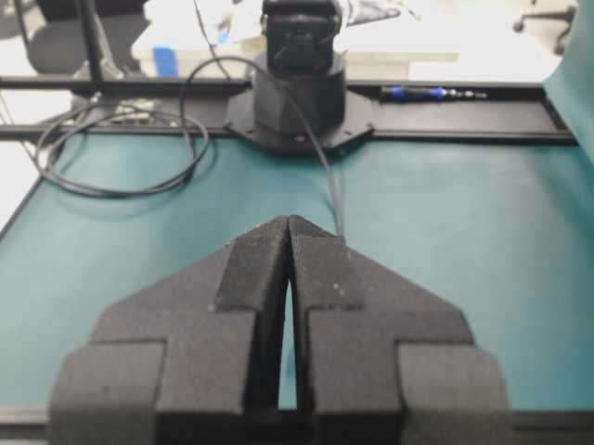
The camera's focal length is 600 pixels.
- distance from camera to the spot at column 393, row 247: 0.572 meters
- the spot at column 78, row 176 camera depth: 0.688 meters
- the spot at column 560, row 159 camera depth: 0.718 meters
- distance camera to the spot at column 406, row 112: 0.789 meters
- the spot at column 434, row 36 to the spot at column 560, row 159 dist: 0.576 meters
